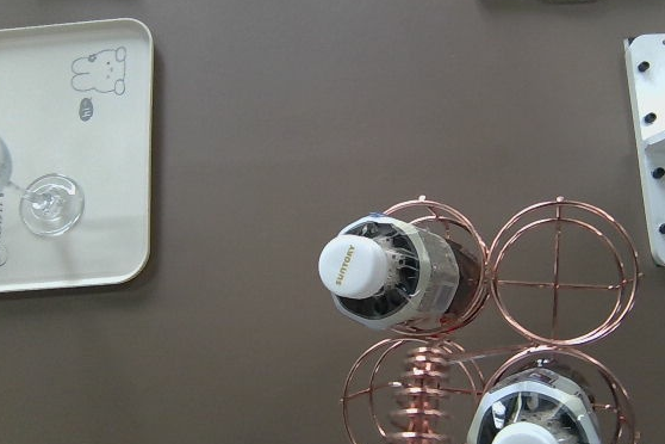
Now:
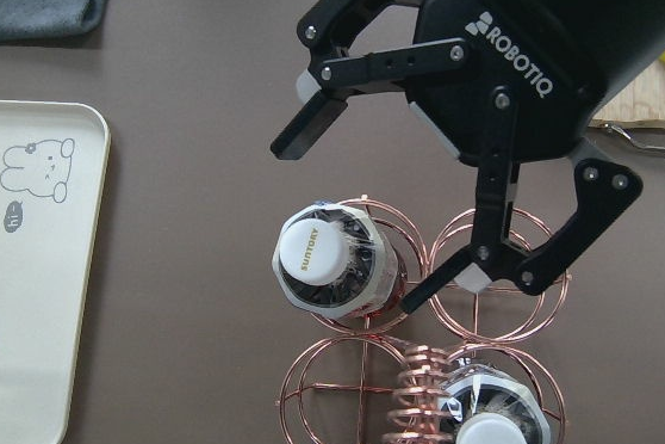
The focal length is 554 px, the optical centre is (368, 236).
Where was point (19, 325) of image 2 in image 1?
[102, 185]
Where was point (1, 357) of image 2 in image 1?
[89, 210]
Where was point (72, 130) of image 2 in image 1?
[122, 40]
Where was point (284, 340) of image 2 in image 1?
[304, 171]
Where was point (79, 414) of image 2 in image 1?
[157, 242]
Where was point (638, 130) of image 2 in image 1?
out of view
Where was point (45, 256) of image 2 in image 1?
[115, 133]
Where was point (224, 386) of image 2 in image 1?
[264, 208]
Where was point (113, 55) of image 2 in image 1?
out of view
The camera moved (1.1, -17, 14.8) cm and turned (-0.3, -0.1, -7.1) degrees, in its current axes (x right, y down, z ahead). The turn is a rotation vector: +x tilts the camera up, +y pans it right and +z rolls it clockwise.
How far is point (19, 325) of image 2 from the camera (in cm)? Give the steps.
Same point in image 1: (102, 185)
Lens distortion: small
Corrected for the turn = (102, 185) rotated by (0.3, 0.1, 7.1) degrees = (112, 150)
Disparity in y = 150 - 325 = -175 px
Pixels from centre = 150 - 236 = -86 px
Depth = (focal length * move down - pixels from centre * move ahead) / disparity = (554 * (-17) - (-86) * 14.8) / (-175) = (-9418 - (-1272.8)) / (-175) = -8145.2 / (-175) = 46.5 cm
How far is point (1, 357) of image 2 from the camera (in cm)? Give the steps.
Same point in image 1: (89, 210)
Lens distortion: small
Corrected for the turn = (89, 210) rotated by (0.3, 0.1, 7.1) degrees = (96, 173)
Disparity in y = 173 - 357 = -184 px
Pixels from centre = 173 - 236 = -63 px
Depth = (focal length * move down - pixels from centre * move ahead) / disparity = (554 * (-17) - (-63) * 14.8) / (-184) = (-9418 - (-932.4)) / (-184) = -8485.6 / (-184) = 46.1 cm
